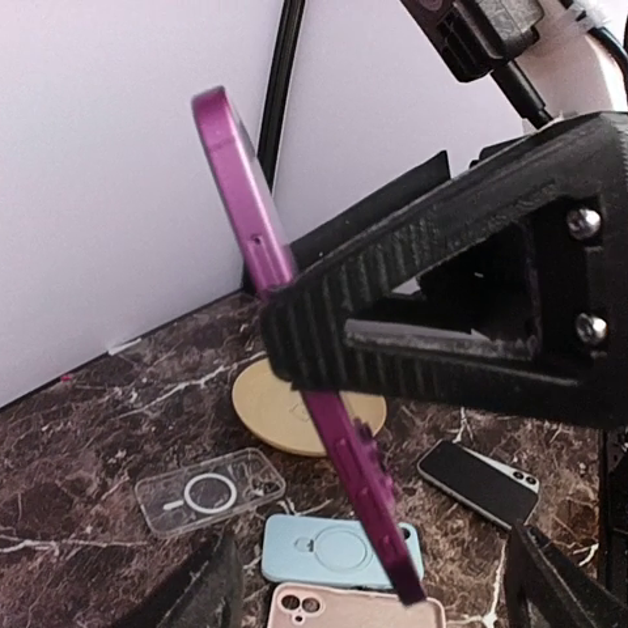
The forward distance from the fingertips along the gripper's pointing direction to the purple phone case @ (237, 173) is 25 millimeters.
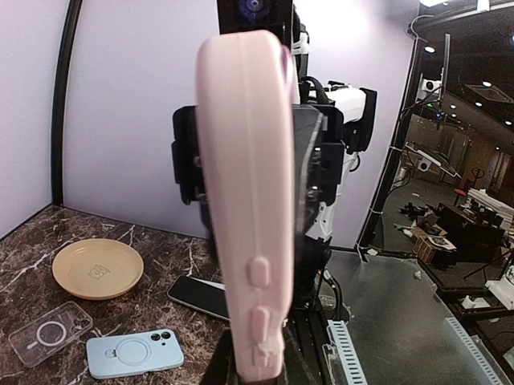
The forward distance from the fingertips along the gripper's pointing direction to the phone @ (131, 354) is 152 millimeters.
